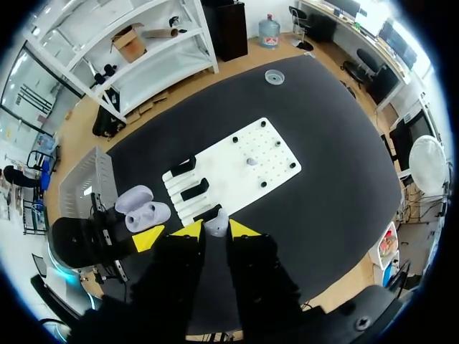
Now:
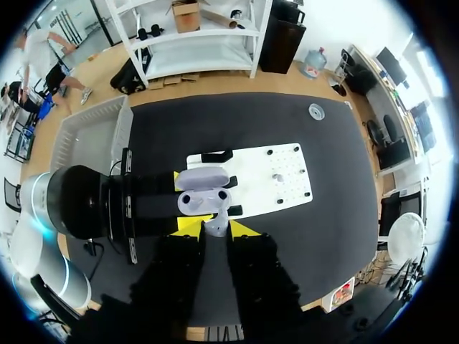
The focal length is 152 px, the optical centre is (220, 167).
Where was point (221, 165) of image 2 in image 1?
[193, 171]
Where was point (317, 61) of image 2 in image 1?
[271, 29]
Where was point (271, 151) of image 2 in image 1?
[236, 138]
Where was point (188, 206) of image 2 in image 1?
[133, 224]
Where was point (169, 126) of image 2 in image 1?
[140, 155]
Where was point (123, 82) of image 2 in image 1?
[103, 128]
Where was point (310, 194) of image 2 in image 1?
[296, 164]
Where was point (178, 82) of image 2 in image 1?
[152, 106]
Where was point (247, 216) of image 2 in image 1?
[234, 211]
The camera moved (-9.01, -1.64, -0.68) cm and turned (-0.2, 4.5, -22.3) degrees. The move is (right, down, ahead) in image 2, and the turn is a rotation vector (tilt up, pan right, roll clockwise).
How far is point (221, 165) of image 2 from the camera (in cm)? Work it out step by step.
Same point in image 1: (193, 171)
Lens distortion: small
Corrected for the turn = (193, 171) rotated by (0.2, -4.5, 22.3) degrees = (181, 157)
Parallax in x = 181 - 221 = -40 px
Pixels from centre = 181 - 220 = -39 px
Depth = (focal length * move right - pixels from centre * move ahead) / parallax = (152 * (-9.01) - (-39) * (-0.68)) / (-40) = (-1369.52 - 26.52) / (-40) = -1396.04 / (-40) = 34.9 cm
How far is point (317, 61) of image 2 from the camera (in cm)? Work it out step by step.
Same point in image 1: (271, 29)
Lens distortion: too large to triangulate
Depth by eye: about 116.1 cm
